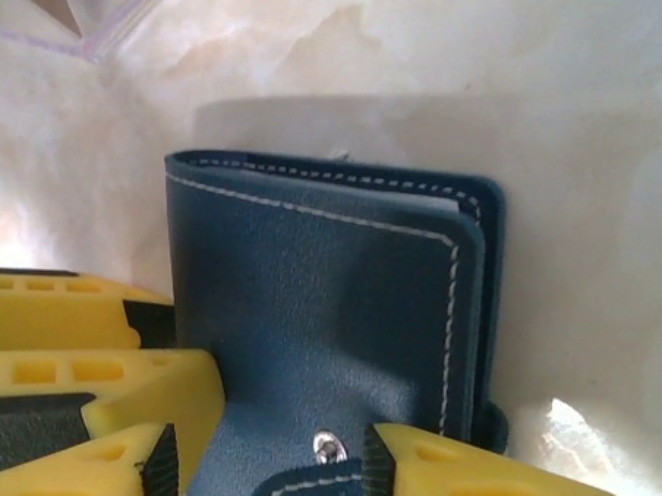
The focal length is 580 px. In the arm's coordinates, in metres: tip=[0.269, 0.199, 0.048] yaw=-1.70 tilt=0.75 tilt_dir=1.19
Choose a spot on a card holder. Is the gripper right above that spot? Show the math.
Card holder: pixel (337, 283)
Where the gripper would land: (347, 398)
Gap right in the picture ≈ -0.003 m
Gap up in the picture ≈ 0.022 m
Picture right, in the arm's axes = (cos(yaw), sin(yaw)) = (cos(-1.70), sin(-1.70)) = (-0.129, -0.992)
Picture up, in the arm's axes = (-sin(yaw), cos(yaw)) = (0.992, -0.129)
Move = gap right × picture right + gap up × picture up = -0.003 × (-0.129, -0.992) + 0.022 × (0.992, -0.129) = (0.022, 0.000) m
Target = tip + move = (0.269, 0.199) + (0.022, 0.000) = (0.291, 0.199) m
Length of the move = √(0.022² + 0.000²) = 0.022 m
Lined up (within 0.02 m)? 0.022 ≥ 0.02, so no
